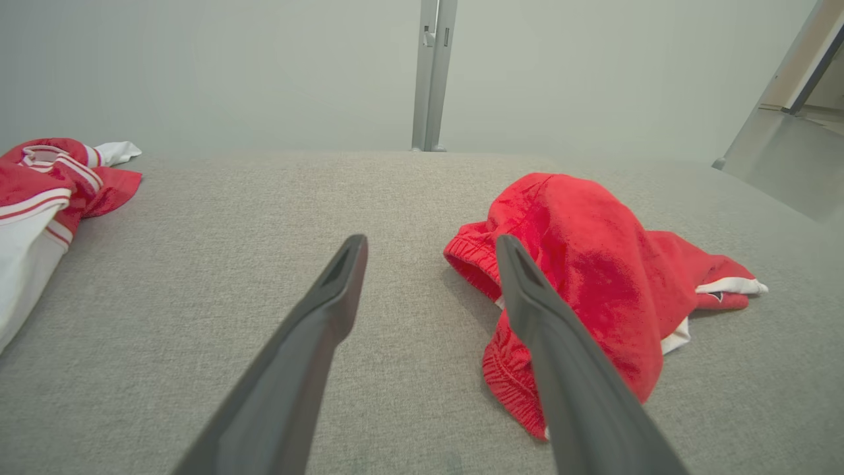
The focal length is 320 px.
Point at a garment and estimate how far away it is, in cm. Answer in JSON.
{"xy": [631, 276], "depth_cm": 17.3}
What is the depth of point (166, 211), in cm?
29.9
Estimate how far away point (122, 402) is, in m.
0.170
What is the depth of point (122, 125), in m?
0.646
